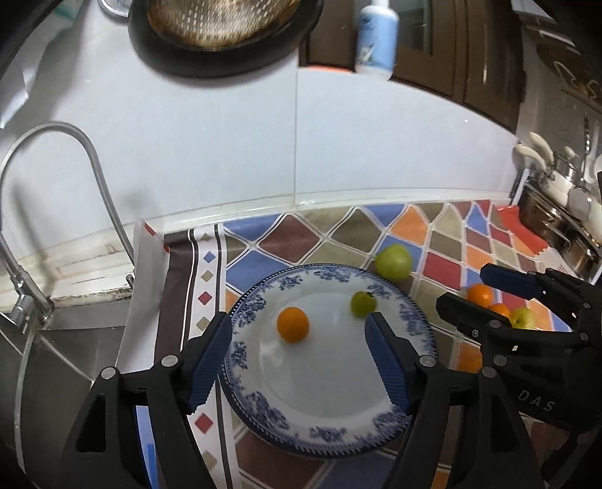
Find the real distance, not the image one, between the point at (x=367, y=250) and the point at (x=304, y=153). 6.6 inches
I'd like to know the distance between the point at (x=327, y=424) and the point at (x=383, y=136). 14.6 inches
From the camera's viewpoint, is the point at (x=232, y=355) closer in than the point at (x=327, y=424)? no
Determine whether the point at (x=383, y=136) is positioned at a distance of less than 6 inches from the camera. no
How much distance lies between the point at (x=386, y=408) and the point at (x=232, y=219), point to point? 11.5 inches
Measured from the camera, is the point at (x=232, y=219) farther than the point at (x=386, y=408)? yes
